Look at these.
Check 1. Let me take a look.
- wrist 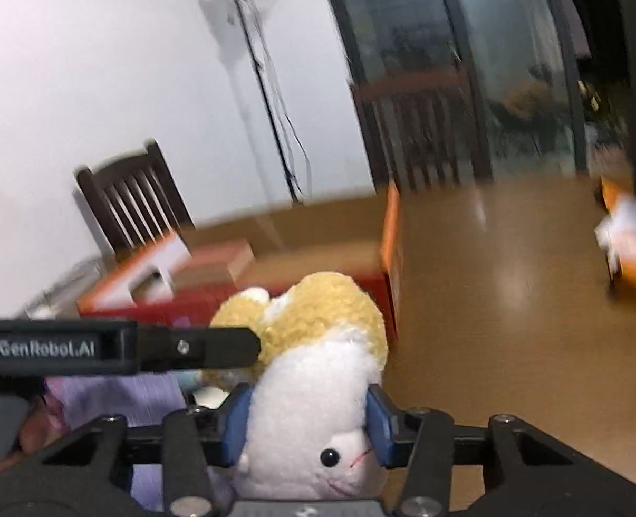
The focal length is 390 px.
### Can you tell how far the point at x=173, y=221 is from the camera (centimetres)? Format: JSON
{"value_cm": 124.8}

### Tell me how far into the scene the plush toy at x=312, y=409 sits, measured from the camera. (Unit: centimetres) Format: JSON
{"value_cm": 12.3}

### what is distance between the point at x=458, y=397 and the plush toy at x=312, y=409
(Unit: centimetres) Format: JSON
{"value_cm": 14.8}

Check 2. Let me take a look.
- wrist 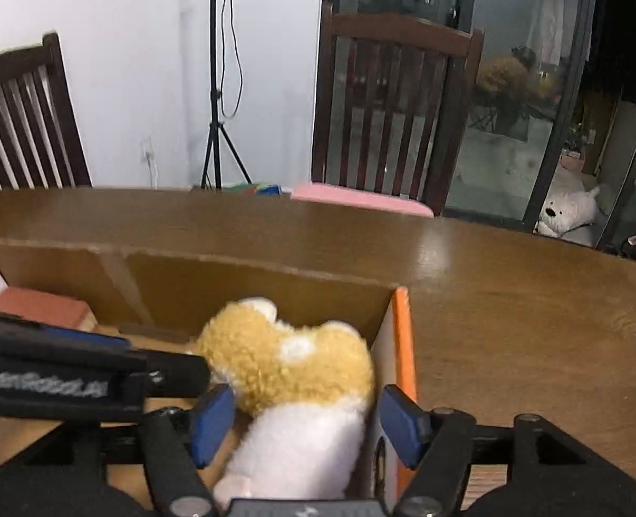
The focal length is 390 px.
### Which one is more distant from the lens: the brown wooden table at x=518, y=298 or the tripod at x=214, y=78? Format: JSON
{"value": "tripod"}

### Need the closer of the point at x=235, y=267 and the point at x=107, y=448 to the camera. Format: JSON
{"value": "point at x=107, y=448"}

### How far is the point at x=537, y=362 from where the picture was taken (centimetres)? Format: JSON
{"value_cm": 26.2}

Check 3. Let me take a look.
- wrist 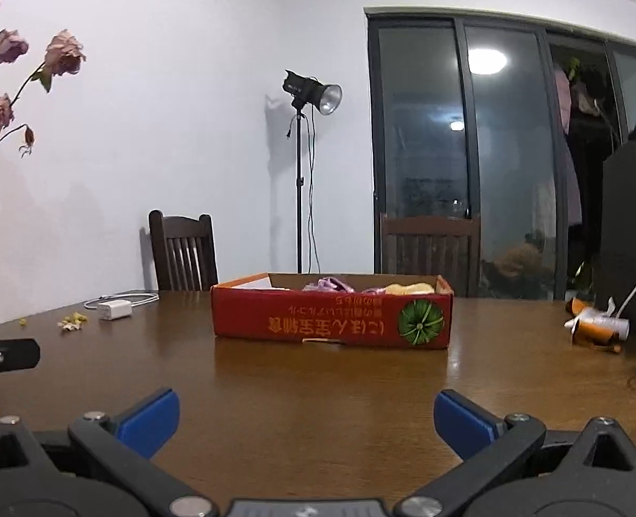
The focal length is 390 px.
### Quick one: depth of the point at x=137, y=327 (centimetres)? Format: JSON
{"value_cm": 60.3}

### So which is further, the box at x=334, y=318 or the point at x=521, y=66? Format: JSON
{"value": "point at x=521, y=66"}

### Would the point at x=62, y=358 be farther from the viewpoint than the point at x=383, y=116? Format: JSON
{"value": false}

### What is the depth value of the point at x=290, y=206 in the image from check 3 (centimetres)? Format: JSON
{"value_cm": 227.5}

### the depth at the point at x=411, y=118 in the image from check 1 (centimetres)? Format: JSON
{"value_cm": 126.0}

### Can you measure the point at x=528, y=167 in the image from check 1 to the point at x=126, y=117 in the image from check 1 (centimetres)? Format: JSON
{"value_cm": 193.5}

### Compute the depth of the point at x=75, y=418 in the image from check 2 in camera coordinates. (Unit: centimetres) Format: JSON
{"value_cm": 7.3}

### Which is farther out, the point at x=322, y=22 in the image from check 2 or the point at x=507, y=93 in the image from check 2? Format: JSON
{"value": "point at x=507, y=93 in the image from check 2"}

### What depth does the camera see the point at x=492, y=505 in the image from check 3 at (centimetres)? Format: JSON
{"value_cm": 5.0}

